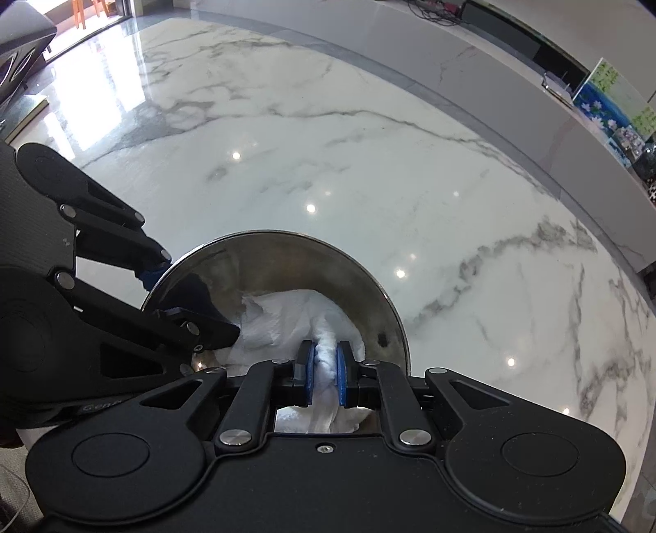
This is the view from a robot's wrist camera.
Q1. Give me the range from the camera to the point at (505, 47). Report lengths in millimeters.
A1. 926 mm

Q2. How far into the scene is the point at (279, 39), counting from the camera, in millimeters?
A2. 393 mm

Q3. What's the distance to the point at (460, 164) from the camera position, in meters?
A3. 0.305 m

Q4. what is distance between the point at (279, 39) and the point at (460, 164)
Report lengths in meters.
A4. 0.361 m

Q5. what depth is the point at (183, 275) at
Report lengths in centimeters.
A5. 14.3 cm

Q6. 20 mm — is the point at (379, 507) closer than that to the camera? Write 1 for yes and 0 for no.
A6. 0

